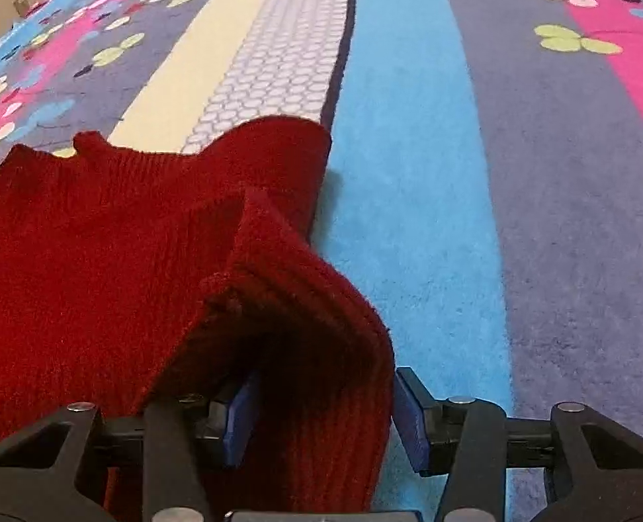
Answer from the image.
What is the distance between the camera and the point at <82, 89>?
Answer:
50.6 cm
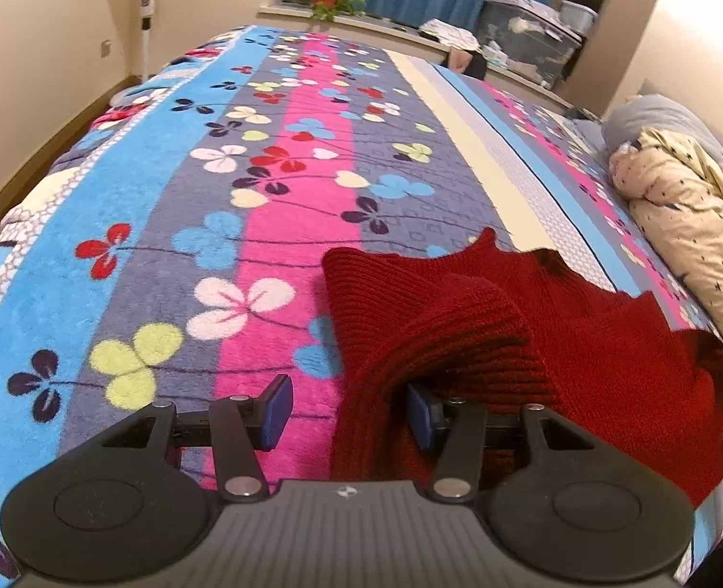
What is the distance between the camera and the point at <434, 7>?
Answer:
182.7 cm
